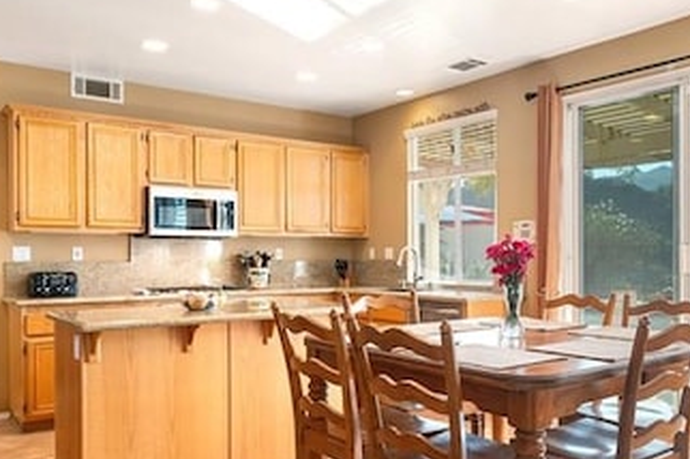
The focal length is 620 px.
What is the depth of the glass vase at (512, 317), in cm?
252.5
